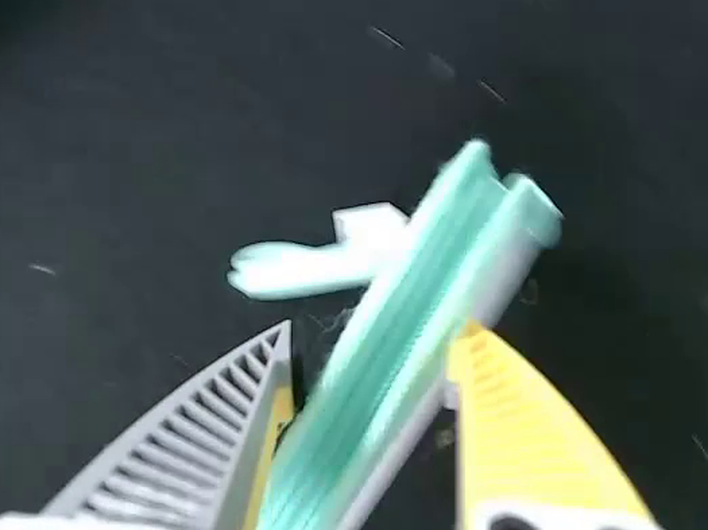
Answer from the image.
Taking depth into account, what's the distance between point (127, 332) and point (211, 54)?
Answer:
About 16.3 cm.
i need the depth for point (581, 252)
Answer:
About 30.3 cm.
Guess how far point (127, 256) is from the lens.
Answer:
About 31.3 cm.
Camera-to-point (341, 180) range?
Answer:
About 32.0 cm.
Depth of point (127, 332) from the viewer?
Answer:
About 30.1 cm.
